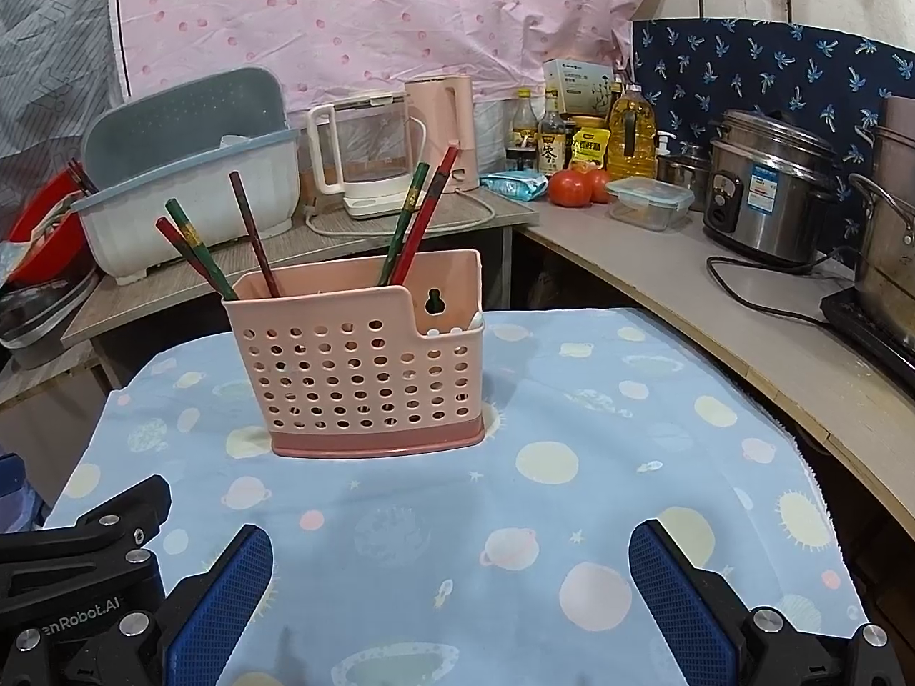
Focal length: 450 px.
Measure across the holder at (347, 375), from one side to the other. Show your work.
Physical size ≈ 15.9 cm
Edges: (349, 259), (366, 457)
Size in the image = √((366 − 349)² + (457 − 259)²) = 199 px
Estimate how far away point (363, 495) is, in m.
0.326
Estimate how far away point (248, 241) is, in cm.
65.9
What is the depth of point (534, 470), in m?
0.338
